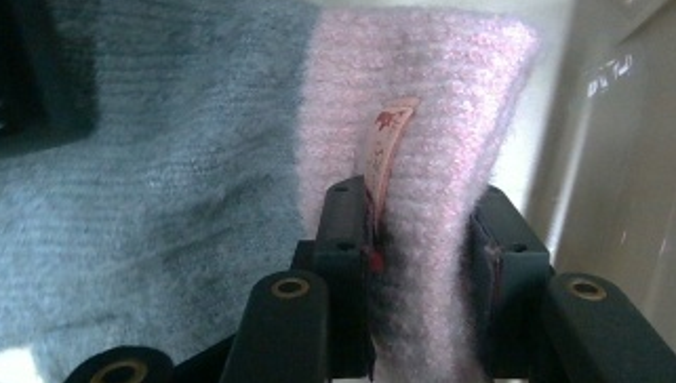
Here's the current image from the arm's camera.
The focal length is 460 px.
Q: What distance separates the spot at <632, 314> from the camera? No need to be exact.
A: ~0.06 meters
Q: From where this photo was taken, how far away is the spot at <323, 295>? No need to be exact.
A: ~0.07 meters
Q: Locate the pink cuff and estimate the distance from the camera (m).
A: <418, 85>, 0.10 meters
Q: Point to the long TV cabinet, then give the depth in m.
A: no long TV cabinet visible
